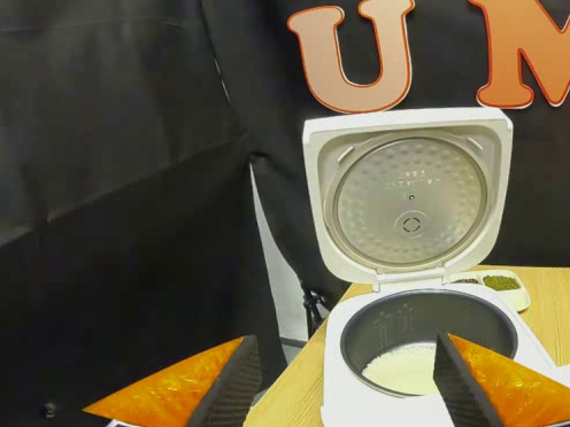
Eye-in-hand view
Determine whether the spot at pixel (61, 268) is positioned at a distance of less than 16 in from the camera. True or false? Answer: False
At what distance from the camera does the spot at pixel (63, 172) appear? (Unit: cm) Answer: 56.5 cm
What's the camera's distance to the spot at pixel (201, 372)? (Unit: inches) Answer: 4.6 in
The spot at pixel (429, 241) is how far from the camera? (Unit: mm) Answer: 462 mm
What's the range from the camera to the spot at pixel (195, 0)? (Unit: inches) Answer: 35.4 in
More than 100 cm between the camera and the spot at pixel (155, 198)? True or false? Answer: False
